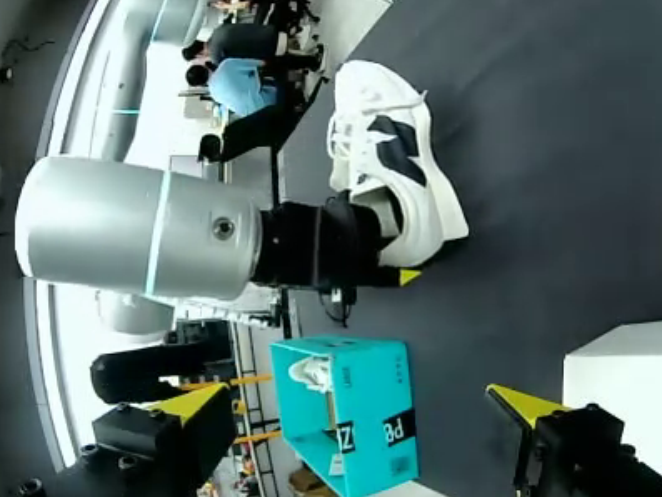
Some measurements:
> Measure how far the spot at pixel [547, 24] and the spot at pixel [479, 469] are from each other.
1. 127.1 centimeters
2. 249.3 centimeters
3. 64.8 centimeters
3. 64.8 centimeters
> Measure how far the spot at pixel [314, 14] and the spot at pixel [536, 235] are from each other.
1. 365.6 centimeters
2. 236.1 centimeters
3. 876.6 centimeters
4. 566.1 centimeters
1. 365.6 centimeters
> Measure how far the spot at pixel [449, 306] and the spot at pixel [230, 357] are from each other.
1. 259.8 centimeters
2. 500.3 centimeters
1. 259.8 centimeters
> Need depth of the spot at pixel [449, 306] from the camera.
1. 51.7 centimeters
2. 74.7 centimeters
1. 51.7 centimeters
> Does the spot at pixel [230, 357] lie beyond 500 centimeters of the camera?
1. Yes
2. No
2. No
